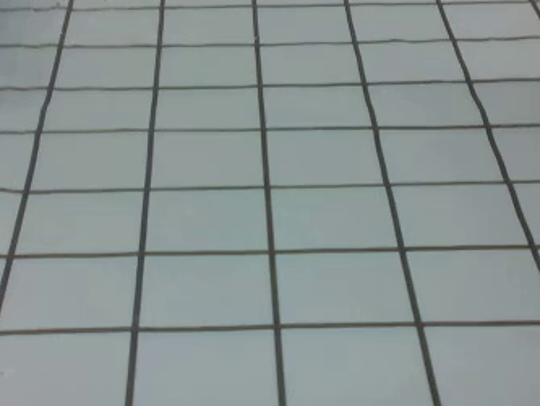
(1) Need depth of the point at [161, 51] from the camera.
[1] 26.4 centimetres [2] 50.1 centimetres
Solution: 2
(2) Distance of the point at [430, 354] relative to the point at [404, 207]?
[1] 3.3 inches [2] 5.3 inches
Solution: 1
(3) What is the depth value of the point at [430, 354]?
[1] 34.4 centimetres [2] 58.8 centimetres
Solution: 1
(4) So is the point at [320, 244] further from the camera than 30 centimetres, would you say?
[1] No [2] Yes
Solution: 2
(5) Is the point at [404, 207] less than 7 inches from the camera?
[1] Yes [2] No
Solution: 2
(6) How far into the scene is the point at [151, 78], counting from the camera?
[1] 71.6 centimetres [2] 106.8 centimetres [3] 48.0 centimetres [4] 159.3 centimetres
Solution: 3
